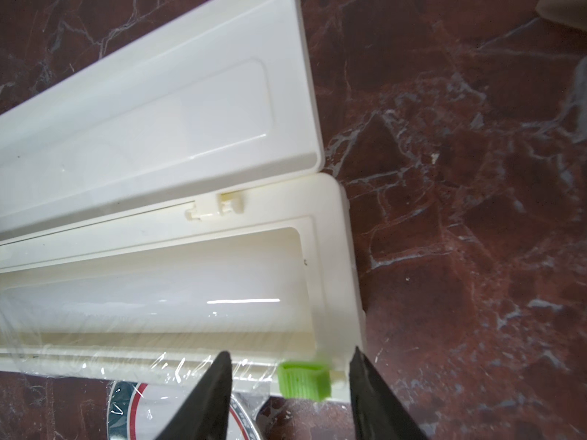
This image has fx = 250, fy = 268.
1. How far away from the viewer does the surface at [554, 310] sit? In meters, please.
Depth: 0.143 meters.
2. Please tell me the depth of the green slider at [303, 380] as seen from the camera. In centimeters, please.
It's 10.0 centimeters away.
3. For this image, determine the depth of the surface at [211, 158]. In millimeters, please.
108 millimeters or so.
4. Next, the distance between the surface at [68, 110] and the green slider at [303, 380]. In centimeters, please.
Just about 16.3 centimeters.
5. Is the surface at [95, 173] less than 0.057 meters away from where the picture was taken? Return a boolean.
False
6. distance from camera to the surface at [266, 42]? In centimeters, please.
Around 9.6 centimeters.
